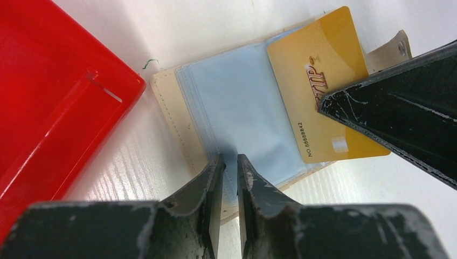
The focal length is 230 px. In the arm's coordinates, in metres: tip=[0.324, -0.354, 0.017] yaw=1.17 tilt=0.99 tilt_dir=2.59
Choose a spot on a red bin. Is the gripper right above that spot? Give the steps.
Red bin: at (54, 81)
Where the gripper would land: (226, 158)
Offset right in the image ≈ -0.104 m
Offset up in the image ≈ 0.047 m
Image right, in the arm's axes = (cos(yaw), sin(yaw)) = (cos(1.17), sin(1.17)) = (0.390, 0.921)
Image up, in the arm's axes = (-sin(yaw), cos(yaw)) = (-0.921, 0.390)
Move = offset right × image right + offset up × image up = -0.104 × (0.390, 0.921) + 0.047 × (-0.921, 0.390) = (-0.084, -0.077) m
New position = tip + move = (0.324, -0.354) + (-0.084, -0.077) = (0.240, -0.431) m
Distance to move = √((-0.084)² + (-0.077)²) = 0.114 m
Lined up (within 0.02 m)? 0.114 ≥ 0.02, so no
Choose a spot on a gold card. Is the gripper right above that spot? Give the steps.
Gold card: at (317, 75)
Where the gripper would land: (226, 158)
Offset right in the image ≈ 0.048 m
Offset up in the image ≈ 0.050 m
Image right, in the arm's axes = (cos(yaw), sin(yaw)) = (cos(1.17), sin(1.17)) = (0.390, 0.921)
Image up, in the arm's axes = (-sin(yaw), cos(yaw)) = (-0.921, 0.390)
Move = offset right × image right + offset up × image up = 0.048 × (0.390, 0.921) + 0.050 × (-0.921, 0.390) = (-0.027, 0.064) m
New position = tip + move = (0.324, -0.354) + (-0.027, 0.064) = (0.297, -0.290) m
Distance to move = √((-0.027)² + 0.064²) = 0.069 m
Lined up (within 0.02 m)? 0.069 ≥ 0.02, so no
